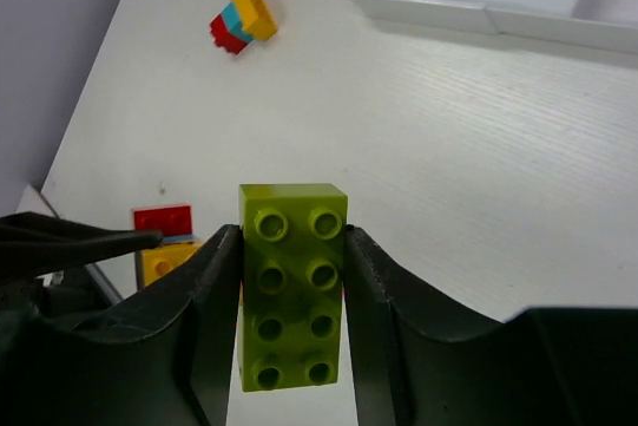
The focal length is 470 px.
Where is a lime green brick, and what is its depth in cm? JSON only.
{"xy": [291, 222], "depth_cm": 13.3}
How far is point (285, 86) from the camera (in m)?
0.463
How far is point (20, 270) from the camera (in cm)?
19.3
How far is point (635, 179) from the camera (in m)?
0.275
